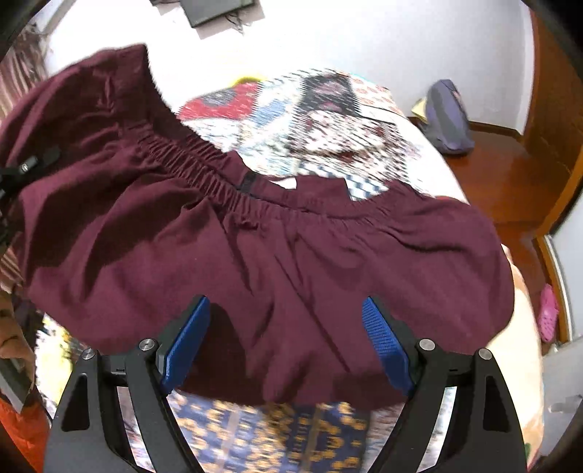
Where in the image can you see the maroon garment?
(276, 262)

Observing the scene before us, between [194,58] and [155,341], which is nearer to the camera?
[155,341]

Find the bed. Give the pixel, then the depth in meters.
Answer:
(364, 109), 0.433 meters

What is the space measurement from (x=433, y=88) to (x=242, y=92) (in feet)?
3.675

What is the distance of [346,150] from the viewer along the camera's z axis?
40.1 centimetres

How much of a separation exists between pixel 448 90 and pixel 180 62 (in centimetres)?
161.5

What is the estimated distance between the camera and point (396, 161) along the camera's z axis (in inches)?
15.08

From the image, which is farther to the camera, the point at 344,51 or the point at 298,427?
the point at 344,51

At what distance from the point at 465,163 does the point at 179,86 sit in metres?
1.825

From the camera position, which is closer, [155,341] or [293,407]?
[155,341]

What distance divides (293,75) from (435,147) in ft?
2.947

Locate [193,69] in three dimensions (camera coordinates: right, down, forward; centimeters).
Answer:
(-57.2, -108.0, 103.0)

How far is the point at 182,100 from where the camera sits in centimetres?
122.2

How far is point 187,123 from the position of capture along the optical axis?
541mm

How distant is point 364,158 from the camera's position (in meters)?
0.401

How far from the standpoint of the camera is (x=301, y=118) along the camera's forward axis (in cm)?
44.2

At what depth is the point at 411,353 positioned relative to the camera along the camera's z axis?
65mm

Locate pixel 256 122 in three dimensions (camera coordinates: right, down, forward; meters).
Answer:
(-0.073, -0.313, 0.537)

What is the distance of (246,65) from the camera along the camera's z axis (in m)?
1.028
